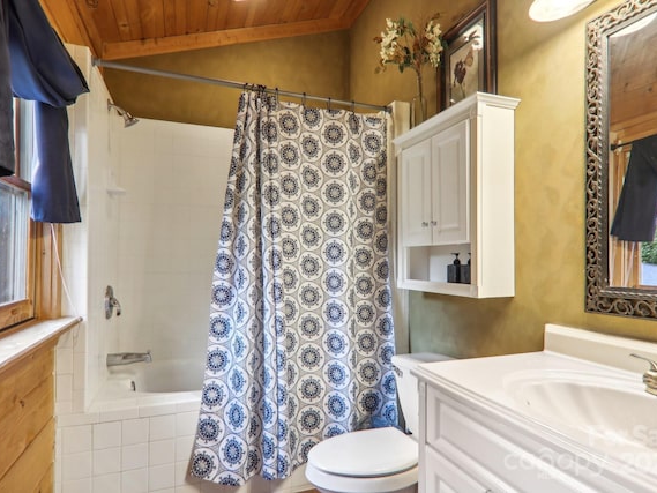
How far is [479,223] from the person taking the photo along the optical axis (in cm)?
150

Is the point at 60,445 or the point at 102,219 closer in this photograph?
the point at 60,445

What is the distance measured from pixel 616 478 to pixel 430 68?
78.8 inches

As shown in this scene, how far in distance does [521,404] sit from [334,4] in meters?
3.03

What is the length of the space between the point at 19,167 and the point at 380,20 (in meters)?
2.31

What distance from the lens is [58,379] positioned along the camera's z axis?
1697mm

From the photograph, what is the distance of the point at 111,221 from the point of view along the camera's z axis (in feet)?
7.88

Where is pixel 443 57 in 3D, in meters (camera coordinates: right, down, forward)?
(0.57, -0.93, 1.97)

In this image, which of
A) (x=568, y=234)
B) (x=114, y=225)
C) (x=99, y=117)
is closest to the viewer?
(x=568, y=234)

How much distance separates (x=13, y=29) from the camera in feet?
3.67

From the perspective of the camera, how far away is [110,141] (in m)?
2.35

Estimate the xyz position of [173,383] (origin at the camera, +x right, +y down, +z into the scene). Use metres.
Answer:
(-1.05, 0.93, 2.78)

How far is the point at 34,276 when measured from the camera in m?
1.62

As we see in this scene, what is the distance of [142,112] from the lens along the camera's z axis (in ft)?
9.35

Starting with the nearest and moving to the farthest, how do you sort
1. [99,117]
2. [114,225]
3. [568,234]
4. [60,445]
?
[568,234], [60,445], [99,117], [114,225]

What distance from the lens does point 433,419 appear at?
1.09 m

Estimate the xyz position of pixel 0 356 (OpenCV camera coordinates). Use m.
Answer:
(-0.84, 0.28, 1.06)

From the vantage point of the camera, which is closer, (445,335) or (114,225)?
(445,335)

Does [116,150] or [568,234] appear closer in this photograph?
[568,234]

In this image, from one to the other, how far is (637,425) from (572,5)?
117 centimetres

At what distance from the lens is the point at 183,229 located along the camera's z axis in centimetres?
287

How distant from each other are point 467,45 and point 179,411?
82.6 inches

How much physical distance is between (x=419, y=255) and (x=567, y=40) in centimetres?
108
